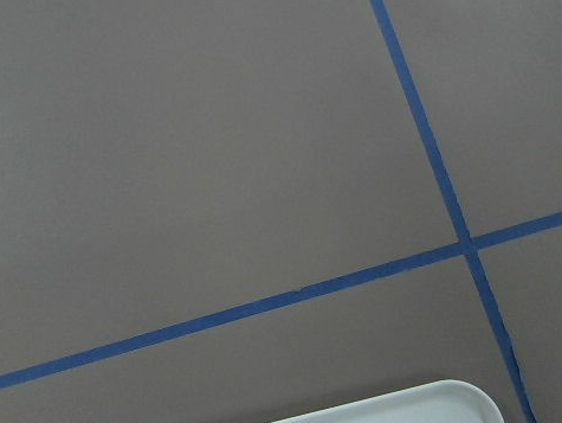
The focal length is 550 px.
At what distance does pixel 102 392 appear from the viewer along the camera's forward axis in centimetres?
41.8

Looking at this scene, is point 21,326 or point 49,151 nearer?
point 21,326

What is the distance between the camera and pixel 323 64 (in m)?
0.463

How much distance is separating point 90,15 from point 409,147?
30.5cm

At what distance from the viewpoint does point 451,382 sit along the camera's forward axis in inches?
15.32

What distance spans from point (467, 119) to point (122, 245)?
29.5 cm

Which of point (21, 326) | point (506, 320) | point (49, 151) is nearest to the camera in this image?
point (506, 320)

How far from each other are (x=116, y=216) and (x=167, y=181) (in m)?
0.050

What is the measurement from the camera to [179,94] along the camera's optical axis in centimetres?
46.8

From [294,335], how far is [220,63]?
236 mm

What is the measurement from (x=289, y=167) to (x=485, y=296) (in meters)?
0.178

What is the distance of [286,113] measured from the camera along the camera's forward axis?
457mm

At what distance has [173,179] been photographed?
45.2 cm

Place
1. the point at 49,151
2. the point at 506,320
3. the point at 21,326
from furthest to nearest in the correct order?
the point at 49,151 → the point at 21,326 → the point at 506,320

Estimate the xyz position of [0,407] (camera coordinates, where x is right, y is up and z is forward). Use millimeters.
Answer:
(-220, -153, 422)

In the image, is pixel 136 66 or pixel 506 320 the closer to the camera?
pixel 506 320

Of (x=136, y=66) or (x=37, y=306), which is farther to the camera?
(x=136, y=66)

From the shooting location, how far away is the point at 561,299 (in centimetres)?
40.8

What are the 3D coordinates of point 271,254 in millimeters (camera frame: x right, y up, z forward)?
(-7, -34, 432)

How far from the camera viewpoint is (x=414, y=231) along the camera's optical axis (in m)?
0.427

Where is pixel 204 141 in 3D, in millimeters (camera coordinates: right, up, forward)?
(-64, 58, 457)

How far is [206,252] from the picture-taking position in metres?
0.436

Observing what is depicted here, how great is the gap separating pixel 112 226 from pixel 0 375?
0.146 meters
